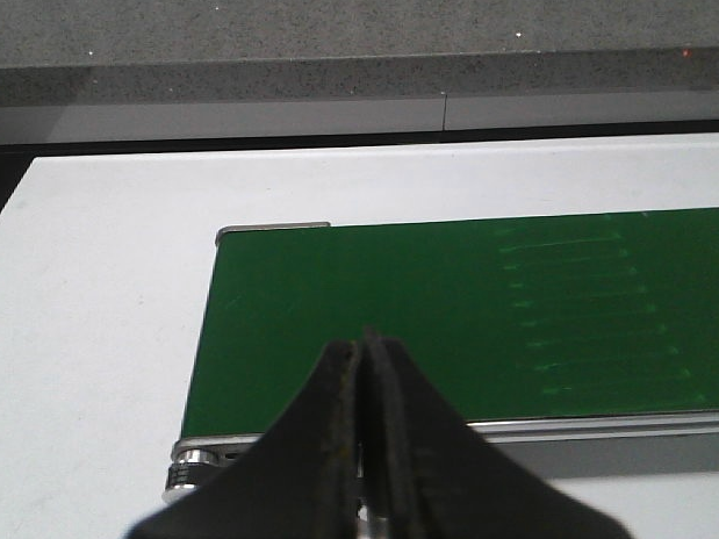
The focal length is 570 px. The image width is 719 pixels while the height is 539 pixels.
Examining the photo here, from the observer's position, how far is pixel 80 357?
16.27 inches

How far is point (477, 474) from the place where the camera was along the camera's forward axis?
69 millimetres

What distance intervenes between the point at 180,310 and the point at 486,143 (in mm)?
333

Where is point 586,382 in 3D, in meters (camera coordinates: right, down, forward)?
(0.121, 0.060, 0.309)

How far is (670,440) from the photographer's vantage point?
0.356 meters

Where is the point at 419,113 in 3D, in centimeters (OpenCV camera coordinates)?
(5.9, -15.3, 55.4)

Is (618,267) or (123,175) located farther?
(123,175)

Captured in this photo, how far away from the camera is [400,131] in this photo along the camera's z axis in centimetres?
57.3

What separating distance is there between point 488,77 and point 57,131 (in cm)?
42.5

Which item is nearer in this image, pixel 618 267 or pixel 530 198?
pixel 618 267

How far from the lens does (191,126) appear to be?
564 millimetres

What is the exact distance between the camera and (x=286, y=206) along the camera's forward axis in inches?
20.29

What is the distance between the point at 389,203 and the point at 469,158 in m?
0.102

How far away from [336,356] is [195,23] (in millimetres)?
540

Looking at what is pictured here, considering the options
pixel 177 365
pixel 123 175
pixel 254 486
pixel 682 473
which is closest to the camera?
pixel 254 486

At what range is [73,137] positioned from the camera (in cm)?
57.4

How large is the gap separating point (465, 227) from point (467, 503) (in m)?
0.339

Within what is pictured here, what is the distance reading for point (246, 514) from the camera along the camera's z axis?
0.199 ft

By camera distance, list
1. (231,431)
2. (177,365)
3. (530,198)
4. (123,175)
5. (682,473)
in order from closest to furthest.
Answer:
(231,431)
(682,473)
(177,365)
(530,198)
(123,175)

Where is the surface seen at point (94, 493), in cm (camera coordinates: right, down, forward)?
(-15.8, 13.3, 34.9)

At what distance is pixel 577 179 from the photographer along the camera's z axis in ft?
1.720

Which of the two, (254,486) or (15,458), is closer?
(254,486)

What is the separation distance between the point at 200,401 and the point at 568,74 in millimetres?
422
